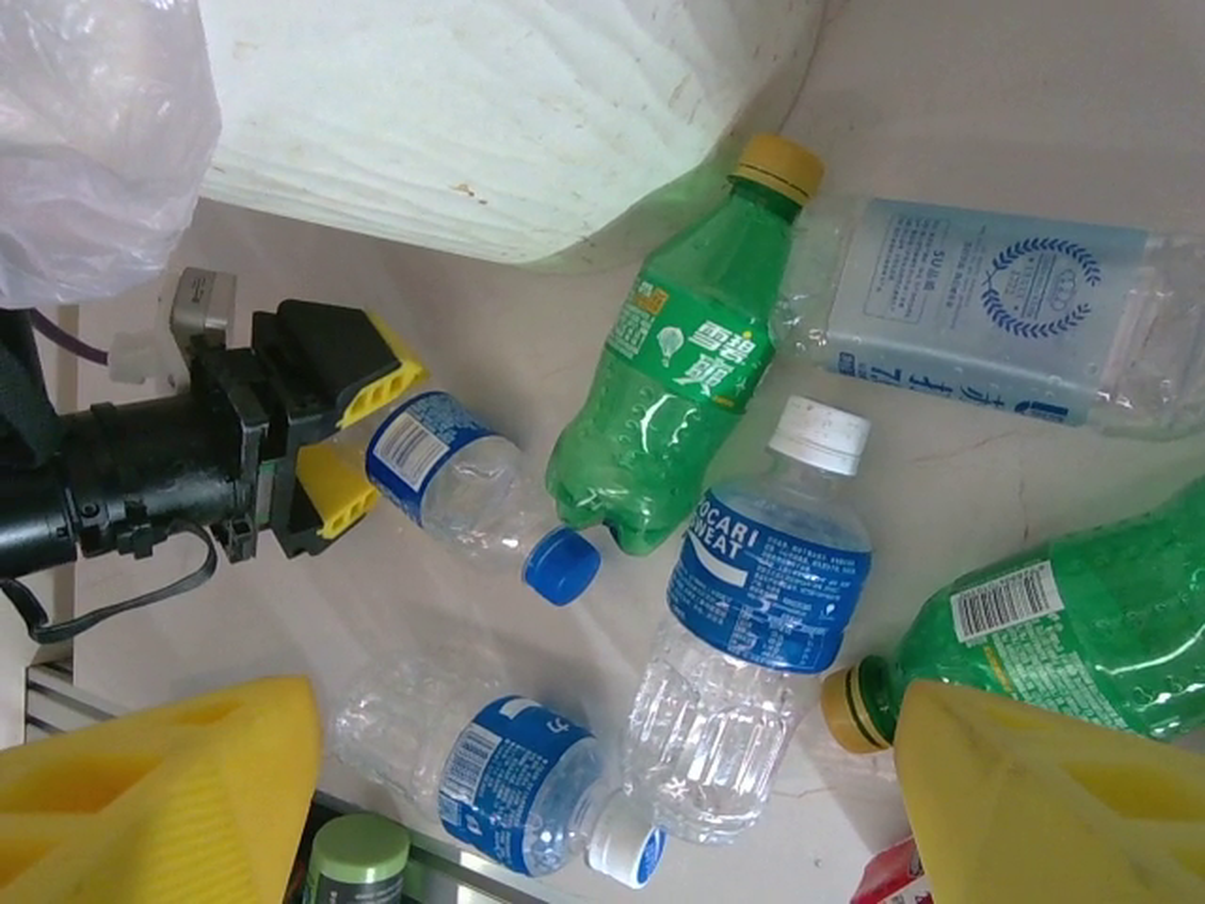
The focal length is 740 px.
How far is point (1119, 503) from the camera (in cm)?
24.1
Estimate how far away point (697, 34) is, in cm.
21.7
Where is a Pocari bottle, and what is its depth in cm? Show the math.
Pixel: (763, 622)
Endpoints: (672, 834), (832, 408)
Size in the image = √((832 − 672)² + (834 − 408)²) = 455 px
Physical size ≈ 15.8 cm
Distance from the camera = focal length × physical size / size in the image = 740 × 15.8 / 455 = 25.7 cm
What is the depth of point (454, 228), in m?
0.248
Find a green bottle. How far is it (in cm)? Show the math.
Pixel: (688, 387)
Endpoints: (604, 525), (788, 141)
Size in the image = √((788 − 604)² + (525 − 141)²) = 426 px
Physical size ≈ 15.4 cm
Distance from the camera = focal length × physical size / size in the image = 740 × 15.4 / 426 = 26.8 cm
